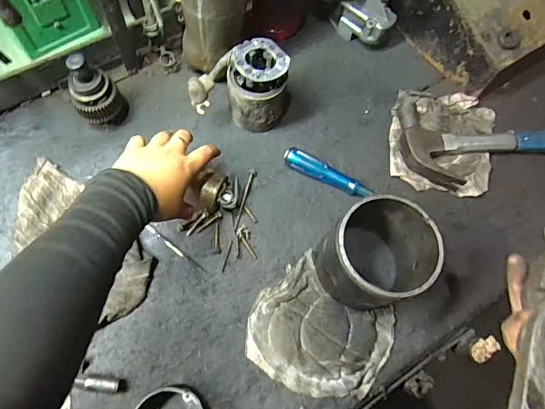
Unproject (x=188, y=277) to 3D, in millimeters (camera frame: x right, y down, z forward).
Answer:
(-107, 92, 491)

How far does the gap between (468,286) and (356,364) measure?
183 millimetres

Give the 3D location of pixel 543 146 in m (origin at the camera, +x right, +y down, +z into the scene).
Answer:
(0.379, -0.082, 0.580)

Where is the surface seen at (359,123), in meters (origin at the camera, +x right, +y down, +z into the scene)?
(0.130, -0.122, 0.599)

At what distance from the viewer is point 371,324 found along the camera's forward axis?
0.484m

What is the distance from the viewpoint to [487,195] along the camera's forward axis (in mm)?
574

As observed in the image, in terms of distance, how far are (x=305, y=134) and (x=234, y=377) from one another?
345 mm

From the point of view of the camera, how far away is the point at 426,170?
1.830 ft

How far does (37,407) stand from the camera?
202 millimetres

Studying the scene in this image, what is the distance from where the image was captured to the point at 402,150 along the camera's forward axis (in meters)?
0.570

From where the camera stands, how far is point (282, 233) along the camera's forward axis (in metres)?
0.521

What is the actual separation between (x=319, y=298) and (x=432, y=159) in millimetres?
255

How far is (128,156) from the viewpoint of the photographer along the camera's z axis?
404 mm

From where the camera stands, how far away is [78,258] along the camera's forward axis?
27.1 centimetres

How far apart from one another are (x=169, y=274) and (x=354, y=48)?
1.534 feet

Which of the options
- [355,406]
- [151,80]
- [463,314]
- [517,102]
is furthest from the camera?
[517,102]

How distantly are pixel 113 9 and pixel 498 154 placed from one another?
0.560m

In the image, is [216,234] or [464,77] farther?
[464,77]

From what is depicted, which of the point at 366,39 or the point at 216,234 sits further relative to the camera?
the point at 366,39

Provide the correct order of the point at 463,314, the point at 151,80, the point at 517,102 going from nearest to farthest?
the point at 463,314 → the point at 151,80 → the point at 517,102

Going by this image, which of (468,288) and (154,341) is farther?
(468,288)

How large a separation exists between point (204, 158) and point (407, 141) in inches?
11.54

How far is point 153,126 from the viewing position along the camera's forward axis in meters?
0.558
